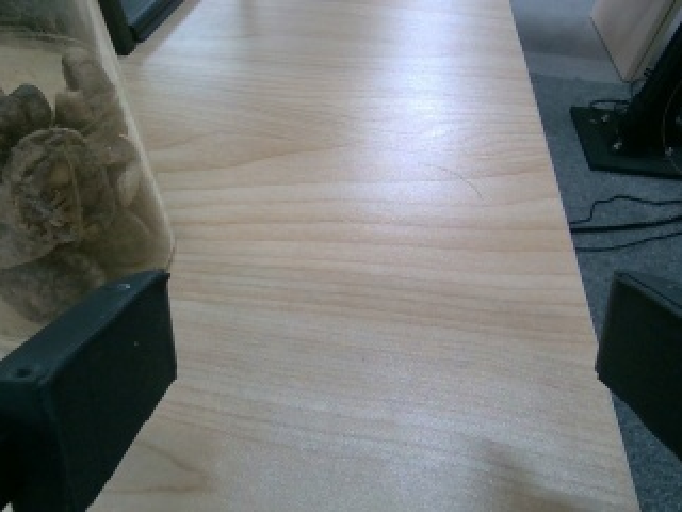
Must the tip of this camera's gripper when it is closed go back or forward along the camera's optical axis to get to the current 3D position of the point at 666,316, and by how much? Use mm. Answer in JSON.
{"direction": "back", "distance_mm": 36}

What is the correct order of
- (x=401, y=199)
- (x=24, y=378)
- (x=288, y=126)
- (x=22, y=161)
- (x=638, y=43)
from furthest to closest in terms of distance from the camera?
(x=638, y=43)
(x=288, y=126)
(x=401, y=199)
(x=22, y=161)
(x=24, y=378)

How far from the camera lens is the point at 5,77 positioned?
9.3cm

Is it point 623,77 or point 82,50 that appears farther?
point 623,77

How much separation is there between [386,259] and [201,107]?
4.65 inches

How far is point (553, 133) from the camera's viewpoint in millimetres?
1365

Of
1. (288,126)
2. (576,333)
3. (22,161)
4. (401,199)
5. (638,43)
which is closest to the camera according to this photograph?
(22,161)

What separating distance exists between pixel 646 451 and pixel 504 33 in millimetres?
783

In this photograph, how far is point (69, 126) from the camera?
0.10 metres

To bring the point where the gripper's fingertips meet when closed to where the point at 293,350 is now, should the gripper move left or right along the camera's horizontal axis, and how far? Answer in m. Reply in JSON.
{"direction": "left", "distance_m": 0.024}

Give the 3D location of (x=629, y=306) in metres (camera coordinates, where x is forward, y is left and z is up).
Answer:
(0.084, -0.053, -0.009)

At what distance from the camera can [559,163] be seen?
4.173 feet

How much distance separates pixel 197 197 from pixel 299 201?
0.04m

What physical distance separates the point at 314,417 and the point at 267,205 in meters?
0.08

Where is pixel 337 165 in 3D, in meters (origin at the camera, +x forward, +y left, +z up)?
(0.186, 0.001, 0.036)

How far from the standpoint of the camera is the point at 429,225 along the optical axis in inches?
6.53

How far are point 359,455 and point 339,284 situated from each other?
0.05 m

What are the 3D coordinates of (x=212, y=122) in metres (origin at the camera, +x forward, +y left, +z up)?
(0.203, 0.056, 0.058)

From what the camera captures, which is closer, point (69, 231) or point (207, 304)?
point (69, 231)

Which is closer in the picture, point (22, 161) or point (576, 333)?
point (22, 161)

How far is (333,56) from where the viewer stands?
0.24 meters

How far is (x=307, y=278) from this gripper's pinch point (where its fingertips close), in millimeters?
42

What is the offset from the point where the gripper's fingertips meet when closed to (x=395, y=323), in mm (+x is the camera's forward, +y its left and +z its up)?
(27, -6, -14)

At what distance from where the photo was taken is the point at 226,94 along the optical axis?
0.22 metres

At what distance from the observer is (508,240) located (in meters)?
0.16

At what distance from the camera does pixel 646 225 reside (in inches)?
43.84

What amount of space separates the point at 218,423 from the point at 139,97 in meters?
0.16
